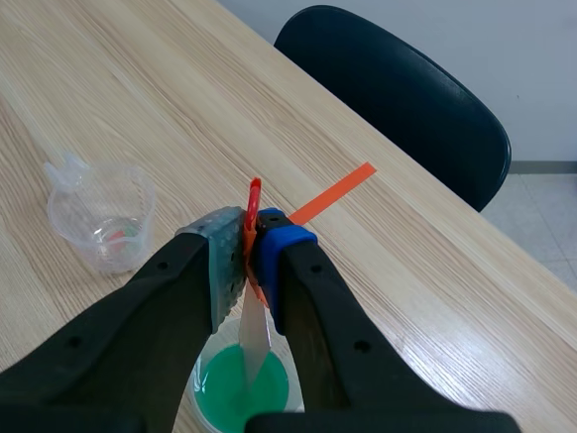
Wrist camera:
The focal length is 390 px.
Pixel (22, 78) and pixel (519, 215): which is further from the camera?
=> Pixel (519, 215)
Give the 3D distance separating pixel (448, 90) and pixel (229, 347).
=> 463 millimetres
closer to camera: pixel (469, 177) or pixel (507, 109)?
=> Pixel (469, 177)
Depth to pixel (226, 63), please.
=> 615 millimetres
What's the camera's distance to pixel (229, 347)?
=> 365 millimetres
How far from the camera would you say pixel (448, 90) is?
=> 559 millimetres
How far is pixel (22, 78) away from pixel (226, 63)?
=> 289 millimetres
